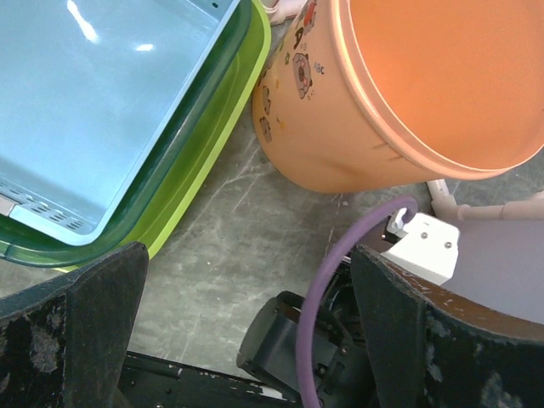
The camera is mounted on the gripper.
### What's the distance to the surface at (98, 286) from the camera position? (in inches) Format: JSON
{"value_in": 4.1}

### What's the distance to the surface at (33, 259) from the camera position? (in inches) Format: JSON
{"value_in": 11.4}

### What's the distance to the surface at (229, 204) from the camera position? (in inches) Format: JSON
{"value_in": 18.0}

